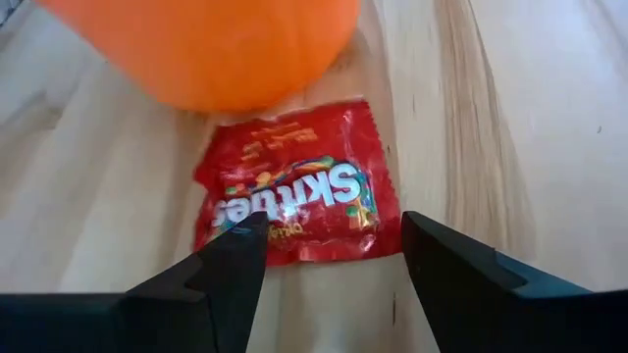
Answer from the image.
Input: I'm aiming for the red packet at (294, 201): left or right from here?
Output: left
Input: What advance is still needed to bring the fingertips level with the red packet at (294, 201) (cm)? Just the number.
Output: 0.8
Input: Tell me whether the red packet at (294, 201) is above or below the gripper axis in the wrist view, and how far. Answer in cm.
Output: 0.7 up
